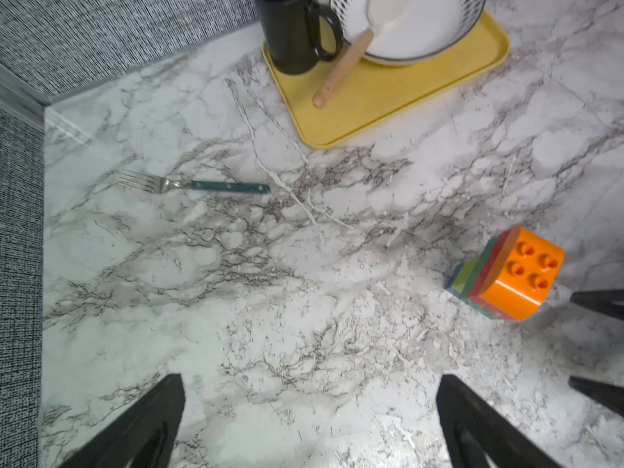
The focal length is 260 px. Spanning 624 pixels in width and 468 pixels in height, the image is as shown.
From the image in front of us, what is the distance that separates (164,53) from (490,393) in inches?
25.54

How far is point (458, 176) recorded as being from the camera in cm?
32.9

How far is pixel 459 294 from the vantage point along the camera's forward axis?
0.849 feet

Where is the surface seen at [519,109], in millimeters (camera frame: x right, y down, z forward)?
(263, -148, 342)

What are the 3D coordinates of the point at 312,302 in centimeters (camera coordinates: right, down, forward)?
(0.1, 7.7, 31.0)

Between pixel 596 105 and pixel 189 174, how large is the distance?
53.0 cm

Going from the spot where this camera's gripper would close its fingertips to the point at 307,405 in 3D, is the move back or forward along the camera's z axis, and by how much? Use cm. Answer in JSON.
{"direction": "forward", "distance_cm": 18.8}

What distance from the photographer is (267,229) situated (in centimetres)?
34.0

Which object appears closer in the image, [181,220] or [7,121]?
[181,220]

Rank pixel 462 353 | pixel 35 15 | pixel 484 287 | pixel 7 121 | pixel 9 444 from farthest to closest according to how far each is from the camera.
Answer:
pixel 7 121, pixel 35 15, pixel 9 444, pixel 462 353, pixel 484 287

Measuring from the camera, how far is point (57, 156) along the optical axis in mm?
411

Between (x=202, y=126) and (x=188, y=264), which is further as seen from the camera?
(x=202, y=126)

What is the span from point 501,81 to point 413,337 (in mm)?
331

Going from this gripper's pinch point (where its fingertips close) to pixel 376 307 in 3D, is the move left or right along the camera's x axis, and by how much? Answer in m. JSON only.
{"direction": "right", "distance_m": 0.076}

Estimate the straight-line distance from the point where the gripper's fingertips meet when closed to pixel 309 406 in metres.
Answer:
0.23

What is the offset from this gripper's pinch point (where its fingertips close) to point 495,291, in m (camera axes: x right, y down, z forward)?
(0.136, -0.013, 0.099)

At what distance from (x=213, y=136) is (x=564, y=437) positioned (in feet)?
1.70

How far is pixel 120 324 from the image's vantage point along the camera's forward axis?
329 millimetres

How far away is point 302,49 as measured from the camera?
360 mm

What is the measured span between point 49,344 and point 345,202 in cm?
42.6

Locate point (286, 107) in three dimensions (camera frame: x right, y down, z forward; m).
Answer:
(-0.036, -0.167, 0.372)

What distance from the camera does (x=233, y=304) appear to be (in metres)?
0.32

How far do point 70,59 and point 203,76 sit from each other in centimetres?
23.7

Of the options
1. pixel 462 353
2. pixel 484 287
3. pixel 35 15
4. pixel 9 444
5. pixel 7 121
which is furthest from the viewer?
pixel 7 121

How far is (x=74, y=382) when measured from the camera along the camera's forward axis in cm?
31.6

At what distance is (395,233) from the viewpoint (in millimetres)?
320
